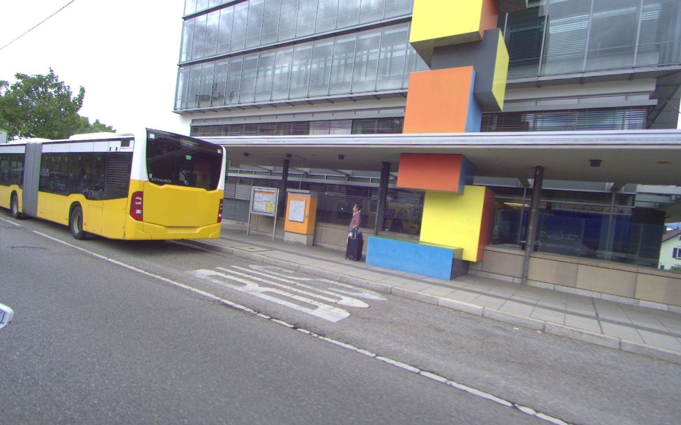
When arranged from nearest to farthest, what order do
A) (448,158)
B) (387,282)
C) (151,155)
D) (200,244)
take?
(387,282) < (151,155) < (448,158) < (200,244)

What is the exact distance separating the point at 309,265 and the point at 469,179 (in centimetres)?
518

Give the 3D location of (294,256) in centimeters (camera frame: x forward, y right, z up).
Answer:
(1006, -136, -97)

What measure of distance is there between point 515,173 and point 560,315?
5.74 m

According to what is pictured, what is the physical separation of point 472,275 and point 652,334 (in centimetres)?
474

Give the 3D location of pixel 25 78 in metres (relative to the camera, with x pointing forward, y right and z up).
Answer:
(20.48, -18.52, 8.10)

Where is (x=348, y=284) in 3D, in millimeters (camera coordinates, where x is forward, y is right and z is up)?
(7925, 144, -1359)

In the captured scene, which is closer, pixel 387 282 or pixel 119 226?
pixel 387 282

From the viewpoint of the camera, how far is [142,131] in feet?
26.9

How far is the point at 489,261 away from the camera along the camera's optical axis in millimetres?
10227

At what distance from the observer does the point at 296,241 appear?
13.3m

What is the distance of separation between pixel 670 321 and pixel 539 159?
417cm

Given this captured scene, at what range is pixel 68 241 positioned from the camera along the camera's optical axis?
32.5 feet

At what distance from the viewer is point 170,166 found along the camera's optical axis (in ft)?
28.9

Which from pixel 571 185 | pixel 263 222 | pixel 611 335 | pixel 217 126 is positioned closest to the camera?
pixel 611 335

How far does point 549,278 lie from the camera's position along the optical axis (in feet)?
30.8

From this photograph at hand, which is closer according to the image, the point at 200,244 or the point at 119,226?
the point at 119,226

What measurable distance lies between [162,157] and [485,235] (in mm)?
8836

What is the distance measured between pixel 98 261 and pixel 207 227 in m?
2.79

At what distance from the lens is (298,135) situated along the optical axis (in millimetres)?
12007

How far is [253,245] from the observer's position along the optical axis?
456 inches

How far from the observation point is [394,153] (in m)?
10.3

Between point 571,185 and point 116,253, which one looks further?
point 571,185
